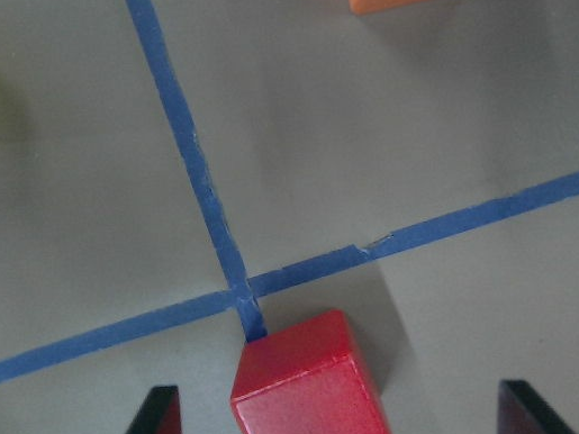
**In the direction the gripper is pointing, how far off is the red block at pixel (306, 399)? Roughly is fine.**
1 inch forward.

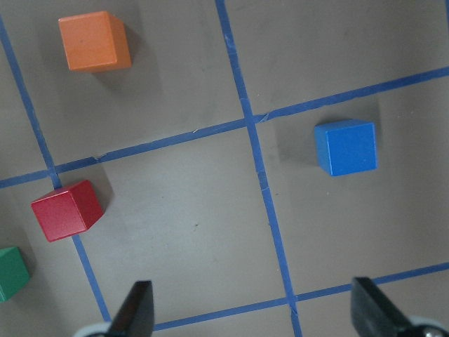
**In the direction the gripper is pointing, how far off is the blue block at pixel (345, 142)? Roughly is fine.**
7 inches forward.

